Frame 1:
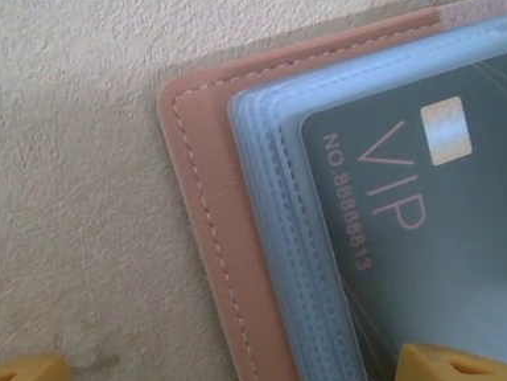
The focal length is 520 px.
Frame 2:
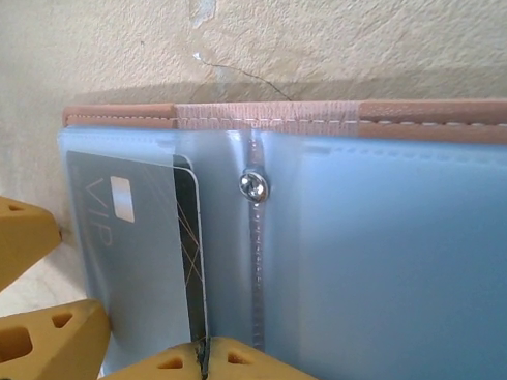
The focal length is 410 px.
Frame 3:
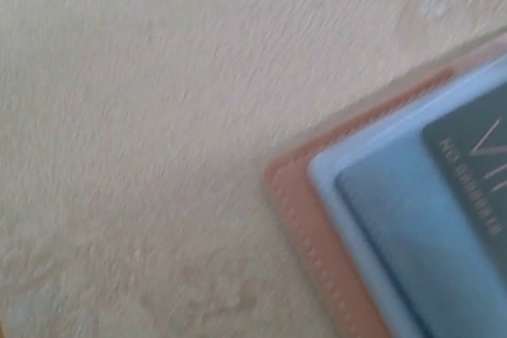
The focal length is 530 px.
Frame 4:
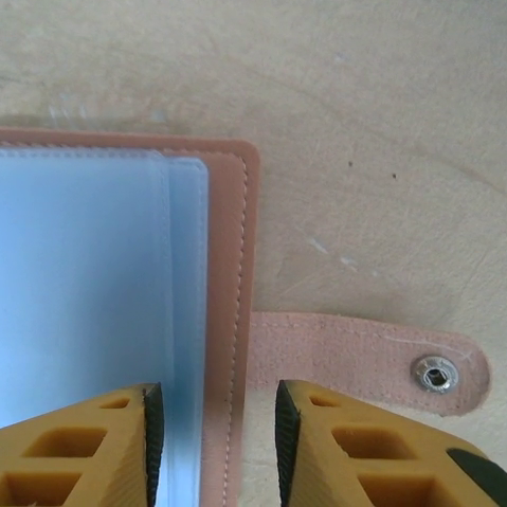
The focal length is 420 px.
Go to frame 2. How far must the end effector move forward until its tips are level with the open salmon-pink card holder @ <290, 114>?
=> 1.1cm.
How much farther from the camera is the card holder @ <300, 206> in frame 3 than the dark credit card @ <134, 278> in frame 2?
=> 2.9cm.
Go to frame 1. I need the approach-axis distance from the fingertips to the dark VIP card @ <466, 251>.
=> 1.2cm.
